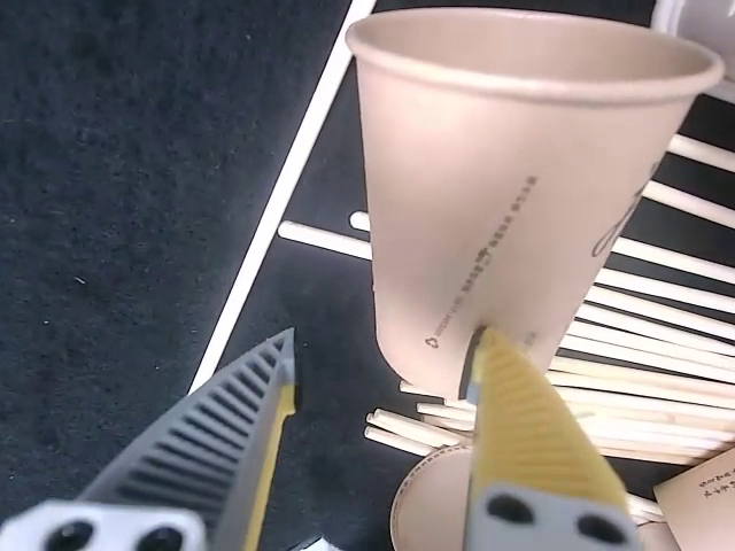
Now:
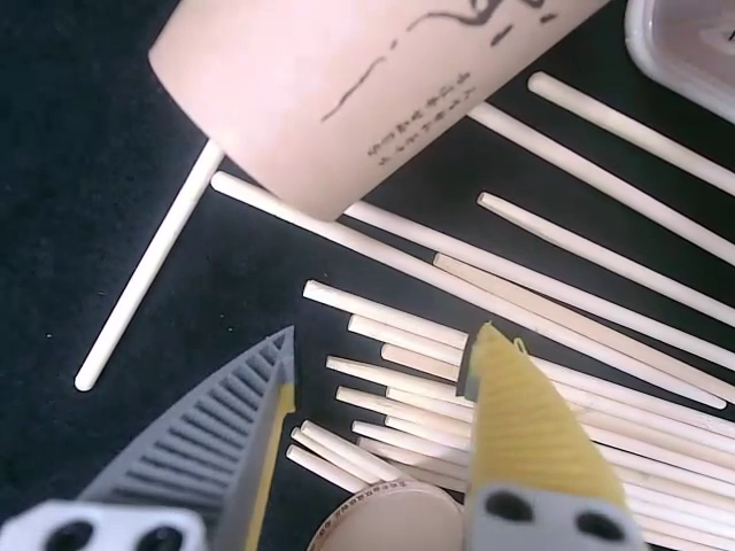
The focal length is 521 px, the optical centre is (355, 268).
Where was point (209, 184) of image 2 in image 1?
[276, 232]
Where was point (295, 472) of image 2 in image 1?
[374, 446]
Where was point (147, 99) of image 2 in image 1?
[209, 173]
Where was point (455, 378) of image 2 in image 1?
hidden
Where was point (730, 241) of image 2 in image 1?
out of view
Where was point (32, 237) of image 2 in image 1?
[131, 295]
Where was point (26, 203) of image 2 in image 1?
[121, 270]
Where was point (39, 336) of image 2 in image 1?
[151, 368]
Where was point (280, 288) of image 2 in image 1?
[345, 311]
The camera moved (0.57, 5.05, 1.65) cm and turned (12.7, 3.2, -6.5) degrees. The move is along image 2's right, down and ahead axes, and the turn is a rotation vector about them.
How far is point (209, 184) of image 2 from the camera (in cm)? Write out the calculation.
Match in image 1: (276, 232)
Lens distortion: small
Without the rotation = (276, 232) rotated by (-12.7, -3.2, 6.5) degrees = (243, 338)
Shift in y = 338 - 184 = 154 px
Pixels from centre = 338 - 268 = 70 px
Depth = (focal length × move down - pixels from centre × move ahead) / shift = (521 × 5.05 - 70 × 1.65) / 154 = (2631.05 - 115.5) / 154 = 2515.55 / 154 = 16.3 cm
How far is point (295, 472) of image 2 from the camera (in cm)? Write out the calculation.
Match in image 1: (374, 446)
Lens distortion: small
Without the rotation = (374, 446) rotated by (-12.7, -3.2, 6.5) degrees = (316, 587)
Shift in y = 587 - 472 = 115 px
Pixels from centre = 587 - 268 = 319 px
Depth = (focal length × move down - pixels from centre × move ahead) / shift = (521 × 5.05 - 319 × 1.65) / 115 = (2631.05 - 526.35) / 115 = 2104.7 / 115 = 18.3 cm
